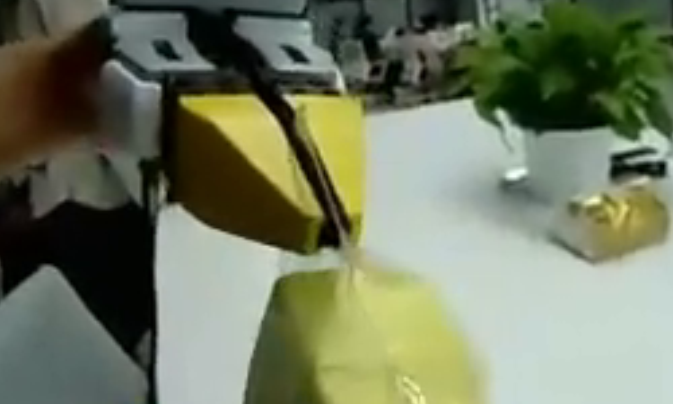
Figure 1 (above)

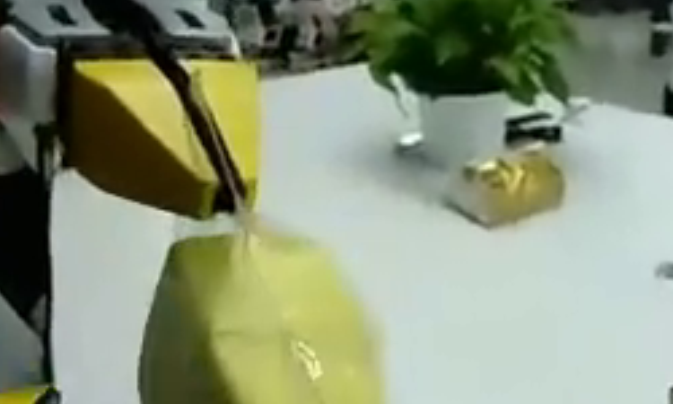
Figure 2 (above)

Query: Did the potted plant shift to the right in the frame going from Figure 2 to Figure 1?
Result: yes
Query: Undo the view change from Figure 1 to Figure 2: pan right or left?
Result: left
